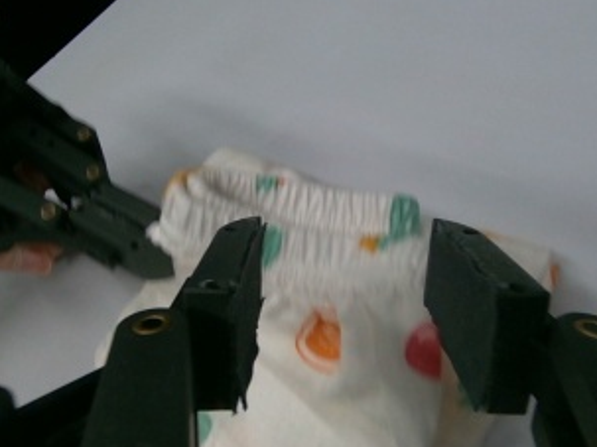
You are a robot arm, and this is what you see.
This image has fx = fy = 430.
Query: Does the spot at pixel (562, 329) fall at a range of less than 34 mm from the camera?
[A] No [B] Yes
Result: [A] No
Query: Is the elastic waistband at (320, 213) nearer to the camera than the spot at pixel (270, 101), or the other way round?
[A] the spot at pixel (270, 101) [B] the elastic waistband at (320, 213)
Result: [B] the elastic waistband at (320, 213)
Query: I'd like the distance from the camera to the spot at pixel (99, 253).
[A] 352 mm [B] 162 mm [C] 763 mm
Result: [B] 162 mm
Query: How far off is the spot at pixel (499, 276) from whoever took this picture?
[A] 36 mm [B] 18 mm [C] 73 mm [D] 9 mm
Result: [C] 73 mm
